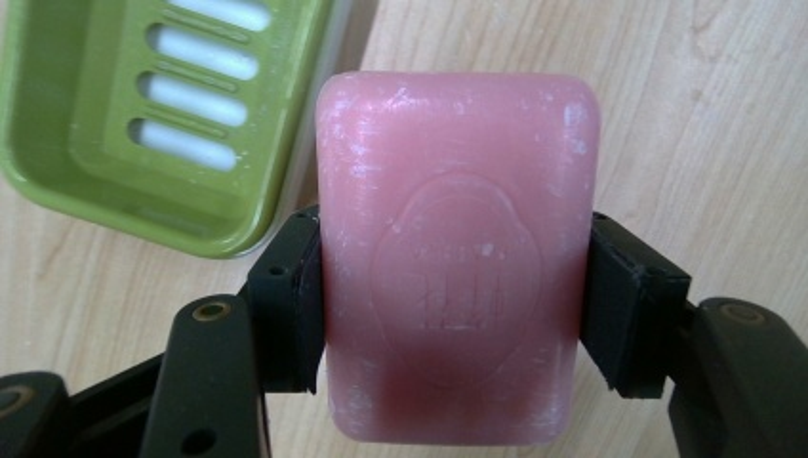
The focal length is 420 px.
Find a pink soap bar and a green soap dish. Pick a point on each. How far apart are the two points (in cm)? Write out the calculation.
Pink soap bar: pixel (456, 153), depth ≈ 6.2 cm
Green soap dish: pixel (159, 90), depth ≈ 14.6 cm
Offset in the image plane ≈ 10.2 cm
Depth offset = 14.6 − 6.2 = 8.4 cm
Total distance = √(offset in the image plane² + depth offset²) = √(10.2² + 8.4²) = 13.2 cm
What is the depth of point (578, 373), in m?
0.179
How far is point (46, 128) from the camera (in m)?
0.134
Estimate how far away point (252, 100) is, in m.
0.148
